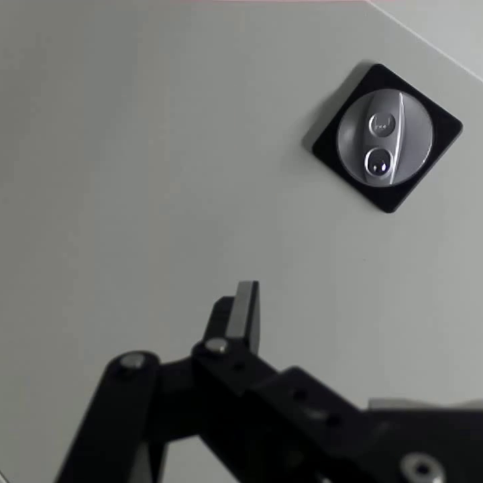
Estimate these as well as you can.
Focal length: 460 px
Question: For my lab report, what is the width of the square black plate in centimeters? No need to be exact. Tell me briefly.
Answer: Around 10 cm across.

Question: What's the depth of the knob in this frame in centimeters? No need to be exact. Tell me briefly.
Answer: About 37 cm from the camera.

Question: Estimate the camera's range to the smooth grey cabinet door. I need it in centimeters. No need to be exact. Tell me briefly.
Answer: 46 cm, roughly.

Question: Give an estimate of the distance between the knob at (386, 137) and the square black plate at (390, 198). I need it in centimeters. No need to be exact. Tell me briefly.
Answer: roughly 5 cm

